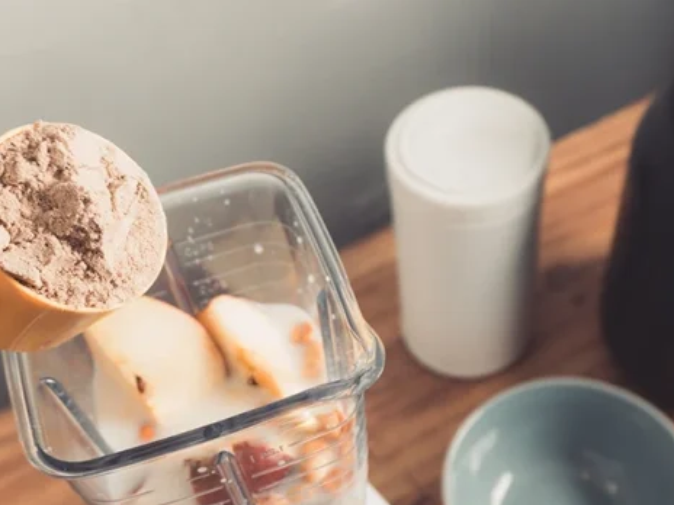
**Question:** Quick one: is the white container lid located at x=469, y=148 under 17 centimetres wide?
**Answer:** Yes

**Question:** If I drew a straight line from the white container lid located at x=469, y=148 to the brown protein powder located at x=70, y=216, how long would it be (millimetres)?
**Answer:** My estimate is 222 millimetres.

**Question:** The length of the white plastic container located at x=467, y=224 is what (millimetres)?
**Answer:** My estimate is 124 millimetres.

